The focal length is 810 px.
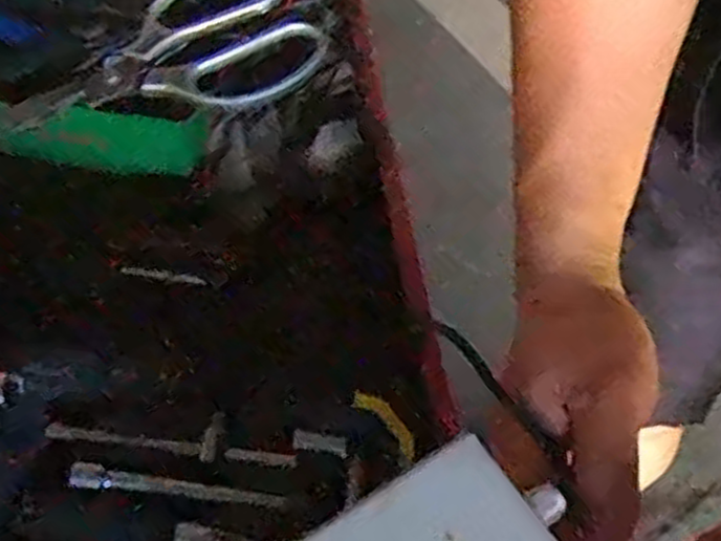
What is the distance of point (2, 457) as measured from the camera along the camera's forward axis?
347mm

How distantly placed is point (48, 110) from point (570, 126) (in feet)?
0.97

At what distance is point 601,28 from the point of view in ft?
1.14

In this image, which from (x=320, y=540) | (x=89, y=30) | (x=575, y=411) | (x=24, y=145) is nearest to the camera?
(x=320, y=540)

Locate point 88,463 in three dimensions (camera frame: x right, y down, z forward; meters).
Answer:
(-0.117, 0.083, 0.347)

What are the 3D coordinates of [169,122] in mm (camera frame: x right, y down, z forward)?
(-114, -88, 480)

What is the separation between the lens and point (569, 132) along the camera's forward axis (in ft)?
1.16

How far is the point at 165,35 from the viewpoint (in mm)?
484

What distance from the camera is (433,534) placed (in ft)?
0.94

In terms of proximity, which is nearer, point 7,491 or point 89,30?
point 7,491

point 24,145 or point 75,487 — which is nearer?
point 75,487

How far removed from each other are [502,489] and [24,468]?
0.662 feet

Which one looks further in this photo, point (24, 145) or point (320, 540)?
point (24, 145)

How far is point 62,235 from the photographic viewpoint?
465 mm

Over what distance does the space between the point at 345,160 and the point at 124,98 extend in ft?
0.44

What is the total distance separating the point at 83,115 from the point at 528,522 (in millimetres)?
340

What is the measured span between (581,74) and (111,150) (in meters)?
0.28

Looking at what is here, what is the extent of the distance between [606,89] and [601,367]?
121mm

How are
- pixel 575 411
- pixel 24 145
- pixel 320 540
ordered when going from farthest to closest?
pixel 24 145
pixel 575 411
pixel 320 540

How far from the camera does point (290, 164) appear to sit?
0.48 metres

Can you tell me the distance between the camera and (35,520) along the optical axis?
33.2 cm

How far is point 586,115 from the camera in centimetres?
35.4

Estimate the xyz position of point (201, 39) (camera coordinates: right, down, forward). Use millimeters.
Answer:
(-96, -139, 488)
